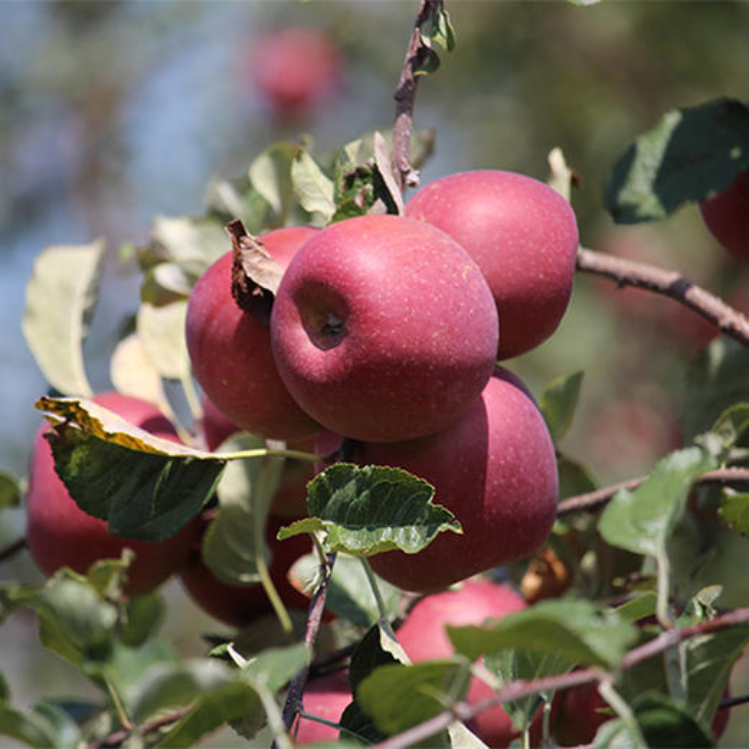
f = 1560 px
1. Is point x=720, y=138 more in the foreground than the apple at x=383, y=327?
no
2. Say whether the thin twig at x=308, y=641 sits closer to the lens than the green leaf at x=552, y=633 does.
no
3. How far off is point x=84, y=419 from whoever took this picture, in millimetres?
593 millimetres
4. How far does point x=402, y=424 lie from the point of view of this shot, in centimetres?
57.0 centimetres
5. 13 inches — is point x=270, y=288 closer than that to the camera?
no
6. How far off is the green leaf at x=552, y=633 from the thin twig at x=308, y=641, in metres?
0.135 metres
